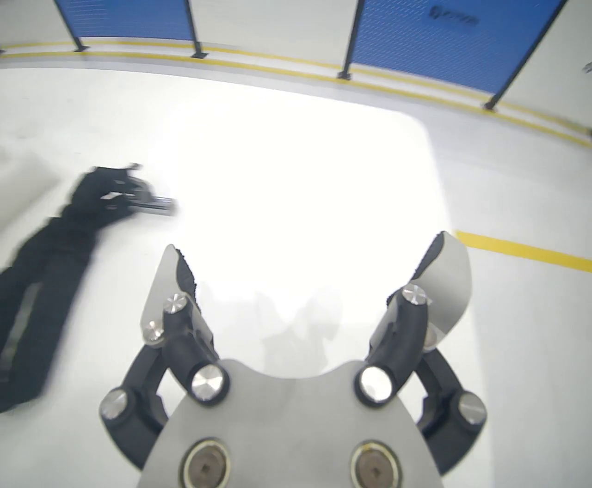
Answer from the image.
1. the camera and the surface at [124, 260] more than 22 in apart?
(a) Yes
(b) No
b
2. What depth would a depth sensor at the camera report for the surface at [459, 249]?
(a) 3.6 in
(b) 6.6 in
(c) 1.9 in
a
3. How far off is the surface at [124, 260] from the surface at [417, 23]?
(a) 174.7 in
(b) 54.1 in
(c) 97.3 in
(d) 30.1 in
c
4. checking depth order, the surface at [246, 318] or the surface at [535, 358] nearer the camera?
(a) the surface at [246, 318]
(b) the surface at [535, 358]
a
5. Any idea how far the surface at [459, 249] is from the surface at [535, 358]?
(a) 54.6 in
(b) 93.2 in
a
6. Depth to the surface at [417, 23], please.
(a) 32.2 in
(b) 63.1 in
(c) 45.1 in
b
